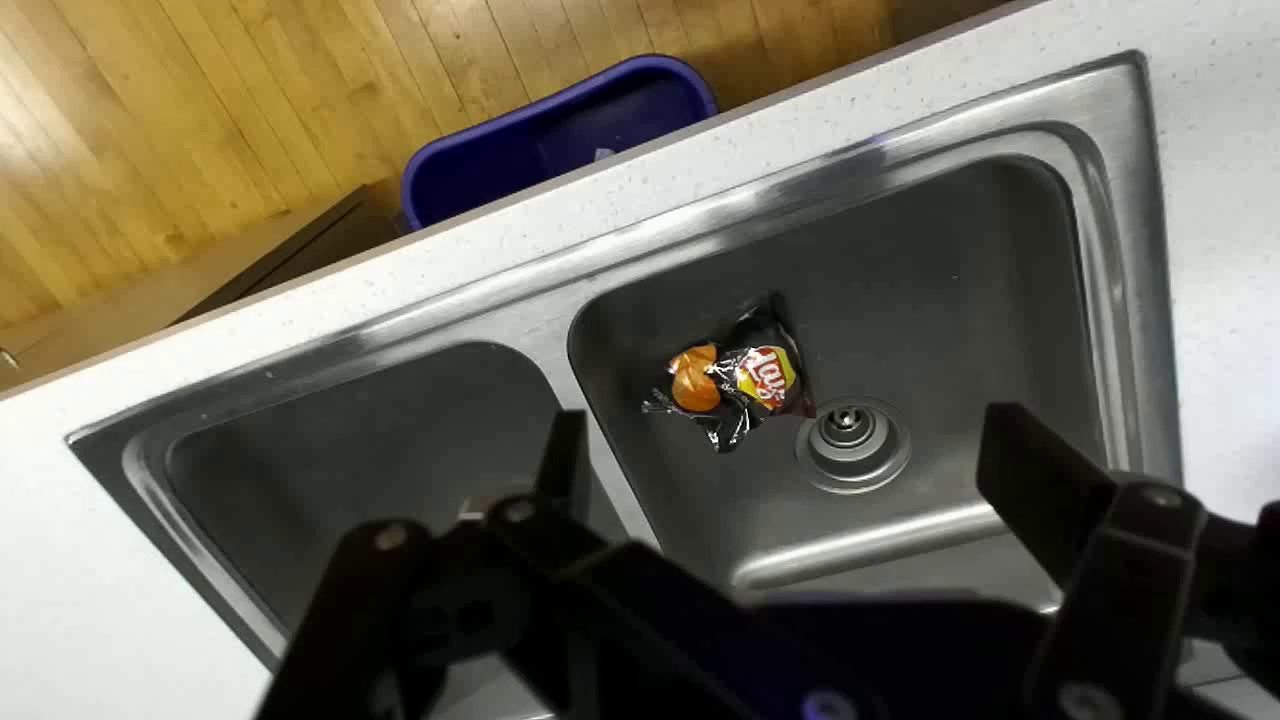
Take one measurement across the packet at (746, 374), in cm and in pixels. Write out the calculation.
Actual span ~ 13.4 cm
Edges: (658, 412), (798, 352)
Span in pixels = sqrt((798 - 658)**2 + (412 - 352)**2) = 152 px
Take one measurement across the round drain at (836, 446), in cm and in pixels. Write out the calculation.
Actual span ~ 11.0 cm
Edges: (796, 446), (909, 446)
Span in pixels = 909 - 796 = 113 px
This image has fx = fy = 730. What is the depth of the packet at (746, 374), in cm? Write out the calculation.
Distance from the camera = focal length * actual span / span in pixels = 730 * 13.4 / 152 = 64.4 cm
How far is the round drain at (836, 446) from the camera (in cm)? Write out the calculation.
Distance from the camera = focal length * actual span / span in pixels = 730 * 11.0 / 113 = 71.1 cm
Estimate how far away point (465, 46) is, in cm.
124.4
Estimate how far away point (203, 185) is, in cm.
138.4
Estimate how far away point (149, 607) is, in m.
0.694
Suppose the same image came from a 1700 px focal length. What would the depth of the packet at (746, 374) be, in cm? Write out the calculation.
Distance from the camera = focal length * actual span / span in pixels = 1700 * 13.4 / 152 = 149.9 cm
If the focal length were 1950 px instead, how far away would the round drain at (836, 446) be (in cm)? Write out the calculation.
Distance from the camera = focal length * actual span / span in pixels = 1950 * 11.0 / 113 = 189.8 cm
